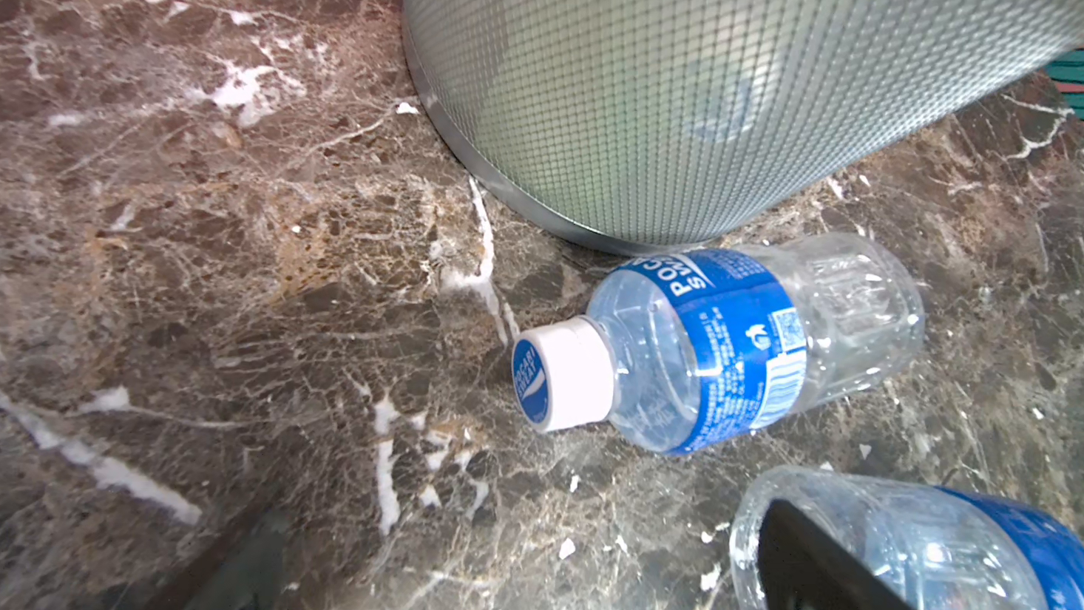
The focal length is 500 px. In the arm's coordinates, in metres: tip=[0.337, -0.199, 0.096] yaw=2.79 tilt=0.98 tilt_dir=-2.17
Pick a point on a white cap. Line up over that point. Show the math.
White cap: pixel (563, 367)
Where the gripper would land: (425, 523)
Error right in the picture: about 0.028 m
Error up in the picture: about 0.038 m
Picture right, in the arm's axes = (cos(yaw), sin(yaw)) = (cos(2.79), sin(2.79)) = (-0.939, 0.344)
Picture up, in the arm's axes = (-sin(yaw), cos(yaw)) = (-0.344, -0.939)
Move = error right * picture right + error up * picture up = 0.028 * (-0.939, 0.344) + 0.038 * (-0.344, -0.939) = (-0.039, -0.026) m
New position = tip + move = (0.337, -0.199) + (-0.039, -0.026) = (0.298, -0.225) m
Length of the move = sqrt((-0.039)^2 + (-0.026)^2) = 0.047 m
Lined up before moving (within 0.02 m)? 0.047 >= 0.02, so no
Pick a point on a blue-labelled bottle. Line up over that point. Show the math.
Blue-labelled bottle: pixel (711, 340)
Where the gripper would land: (425, 523)
Error right in the picture: about 0.070 m
Error up in the picture: about 0.046 m
Picture right, in the arm's axes = (cos(yaw), sin(yaw)) = (cos(2.79), sin(2.79)) = (-0.939, 0.344)
Picture up, in the arm's axes = (-sin(yaw), cos(yaw)) = (-0.344, -0.939)
Move = error right * picture right + error up * picture up = 0.070 * (-0.939, 0.344) + 0.046 * (-0.344, -0.939) = (-0.082, -0.019) m
New position = tip + move = (0.337, -0.199) + (-0.082, -0.019) = (0.255, -0.218) m
Length of the move = sqrt((-0.082)^2 + (-0.019)^2) = 0.084 m
Lined up before moving (within 0.02 m)? 0.084 >= 0.02, so no
